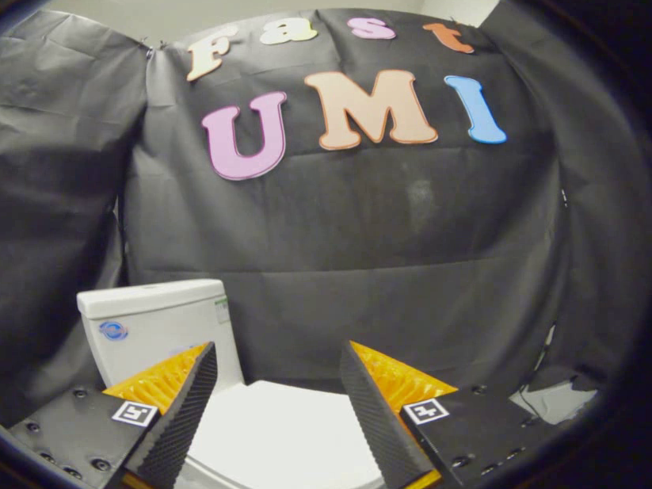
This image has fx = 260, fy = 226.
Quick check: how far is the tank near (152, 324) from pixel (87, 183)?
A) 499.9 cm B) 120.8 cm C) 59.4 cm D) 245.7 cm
C) 59.4 cm
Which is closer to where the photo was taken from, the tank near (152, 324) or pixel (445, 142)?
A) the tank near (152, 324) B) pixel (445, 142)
A) the tank near (152, 324)
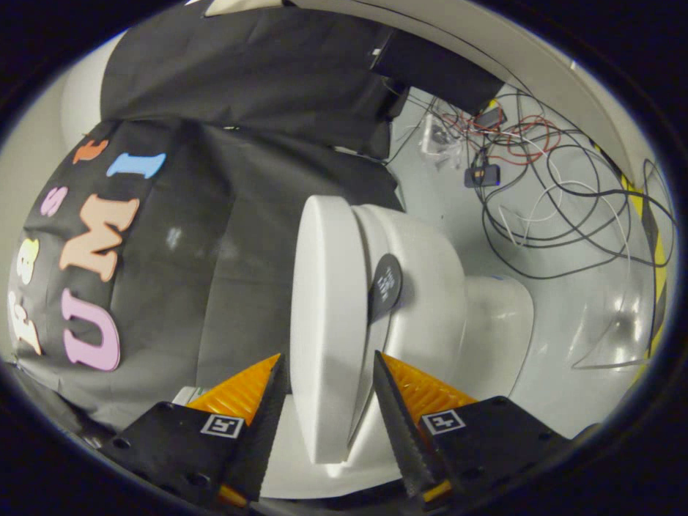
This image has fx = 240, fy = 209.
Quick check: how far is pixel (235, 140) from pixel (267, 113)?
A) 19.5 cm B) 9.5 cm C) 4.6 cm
A) 19.5 cm
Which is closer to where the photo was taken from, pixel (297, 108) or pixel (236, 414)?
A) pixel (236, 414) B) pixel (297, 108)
A) pixel (236, 414)
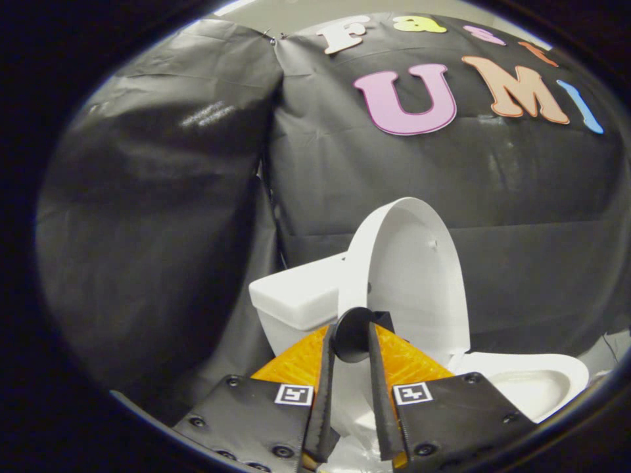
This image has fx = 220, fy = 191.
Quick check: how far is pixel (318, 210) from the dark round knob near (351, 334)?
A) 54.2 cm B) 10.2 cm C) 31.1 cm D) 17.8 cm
A) 54.2 cm
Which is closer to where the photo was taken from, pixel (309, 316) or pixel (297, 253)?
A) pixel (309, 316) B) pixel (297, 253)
A) pixel (309, 316)
